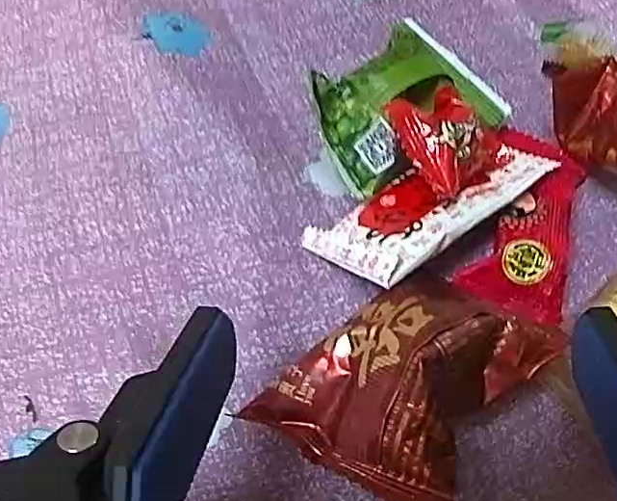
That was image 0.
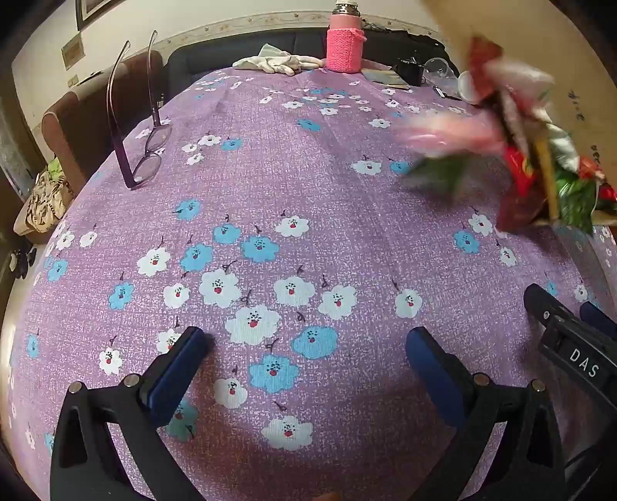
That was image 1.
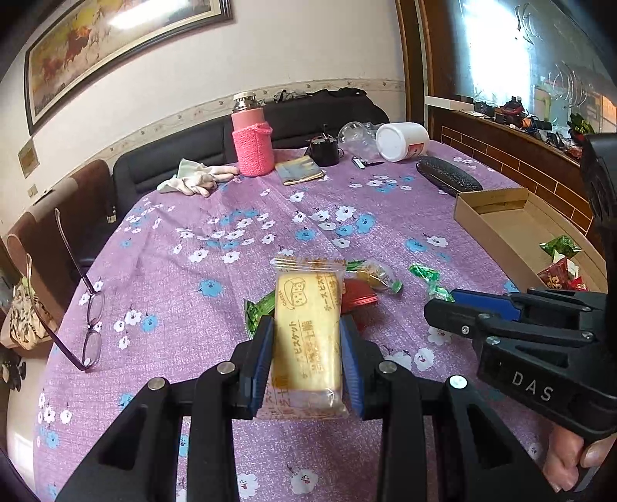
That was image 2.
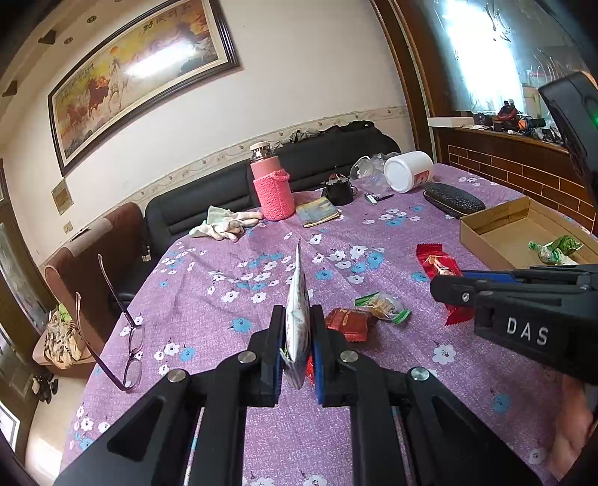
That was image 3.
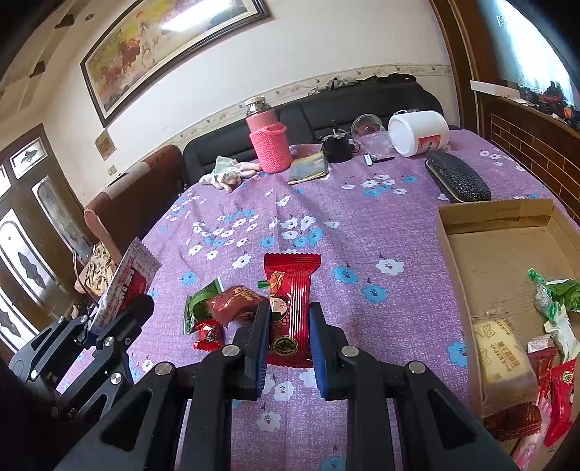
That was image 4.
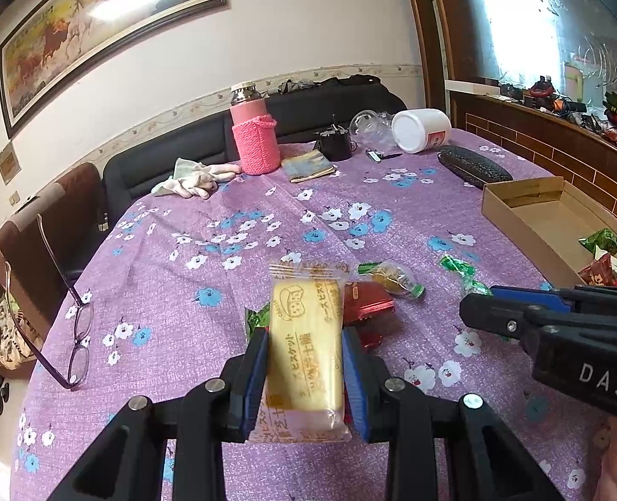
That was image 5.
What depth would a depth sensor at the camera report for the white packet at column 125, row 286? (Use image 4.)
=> About 0.118 m
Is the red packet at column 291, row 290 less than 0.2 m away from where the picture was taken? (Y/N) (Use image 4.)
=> Y
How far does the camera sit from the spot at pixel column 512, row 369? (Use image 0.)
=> About 0.130 m
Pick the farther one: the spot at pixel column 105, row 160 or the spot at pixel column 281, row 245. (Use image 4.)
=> The spot at pixel column 105, row 160
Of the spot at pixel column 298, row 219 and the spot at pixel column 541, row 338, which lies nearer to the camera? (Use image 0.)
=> The spot at pixel column 541, row 338
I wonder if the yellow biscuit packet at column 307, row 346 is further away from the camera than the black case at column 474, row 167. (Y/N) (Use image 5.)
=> N
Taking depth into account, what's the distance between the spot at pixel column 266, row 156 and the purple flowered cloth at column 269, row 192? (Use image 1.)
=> About 0.051 m
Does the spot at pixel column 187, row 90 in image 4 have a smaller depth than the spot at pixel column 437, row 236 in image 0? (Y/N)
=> N
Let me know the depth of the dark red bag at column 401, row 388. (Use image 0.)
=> About 0.121 m
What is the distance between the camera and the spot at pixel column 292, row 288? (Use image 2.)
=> About 0.131 m
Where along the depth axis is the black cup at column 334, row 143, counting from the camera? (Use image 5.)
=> About 0.473 m
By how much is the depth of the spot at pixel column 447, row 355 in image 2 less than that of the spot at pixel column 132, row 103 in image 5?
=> 1.019 m
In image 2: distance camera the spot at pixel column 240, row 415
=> About 0.065 m
